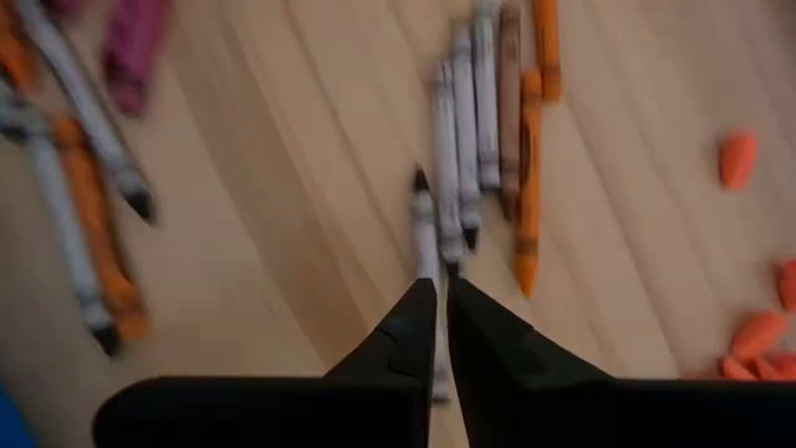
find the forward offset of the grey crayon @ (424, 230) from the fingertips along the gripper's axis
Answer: around 55mm
